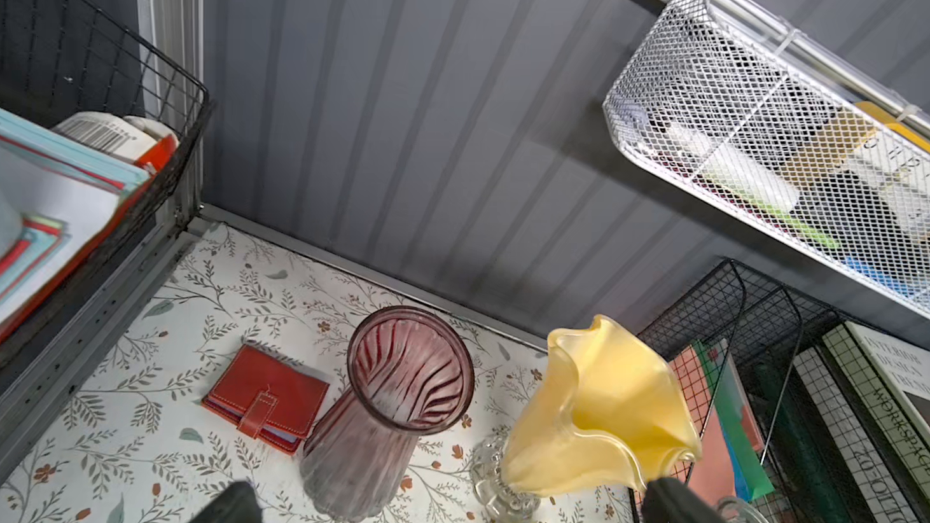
Input: If a sheet were pulled sideways across the picture so it covered the red wallet before the cream-yellow wavy-rimmed vase, which side would it come from, right or left?
Output: left
Input: Cropping steadily from the right border, which object starts losing pixels first: the cream-yellow wavy-rimmed vase or the red wallet?
Output: the cream-yellow wavy-rimmed vase
